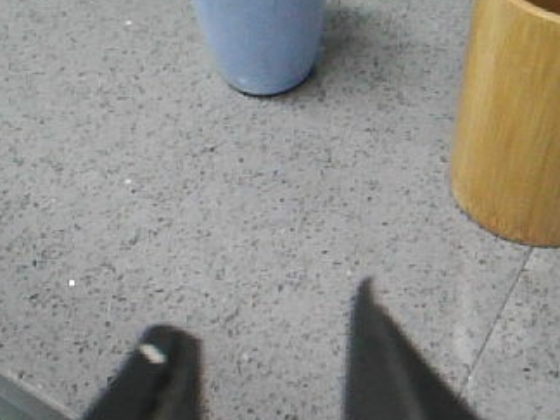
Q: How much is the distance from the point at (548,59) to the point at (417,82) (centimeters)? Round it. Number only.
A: 16
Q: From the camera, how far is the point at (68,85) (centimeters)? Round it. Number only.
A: 49
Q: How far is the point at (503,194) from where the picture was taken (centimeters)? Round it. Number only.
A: 38
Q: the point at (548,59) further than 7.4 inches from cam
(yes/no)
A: Yes.
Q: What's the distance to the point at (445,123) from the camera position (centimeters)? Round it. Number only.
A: 45
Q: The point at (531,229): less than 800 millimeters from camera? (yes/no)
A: Yes.
